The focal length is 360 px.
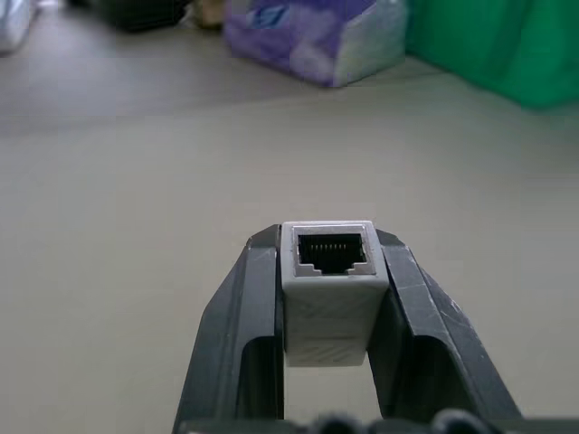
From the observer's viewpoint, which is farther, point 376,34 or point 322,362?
point 376,34

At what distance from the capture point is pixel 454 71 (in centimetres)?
27.2

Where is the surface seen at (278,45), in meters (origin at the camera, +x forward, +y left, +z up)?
(0.267, 0.008, 0.130)

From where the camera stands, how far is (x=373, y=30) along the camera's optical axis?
24.6 cm

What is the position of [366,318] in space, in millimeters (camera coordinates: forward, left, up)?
(74, -16, -21)

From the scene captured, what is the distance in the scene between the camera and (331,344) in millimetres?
80

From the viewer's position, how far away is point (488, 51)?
0.24 meters

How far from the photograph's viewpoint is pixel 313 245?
0.260 feet

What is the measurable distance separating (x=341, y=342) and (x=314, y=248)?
2.2 centimetres

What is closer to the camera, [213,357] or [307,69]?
[213,357]

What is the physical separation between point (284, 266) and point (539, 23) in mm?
228

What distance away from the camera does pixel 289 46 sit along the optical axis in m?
0.26

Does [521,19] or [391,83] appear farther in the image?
[391,83]

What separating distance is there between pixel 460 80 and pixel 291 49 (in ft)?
0.43

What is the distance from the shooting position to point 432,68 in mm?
291

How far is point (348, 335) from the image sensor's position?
0.08 meters

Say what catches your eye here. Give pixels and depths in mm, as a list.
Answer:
- white coupler (328, 285): 69 mm
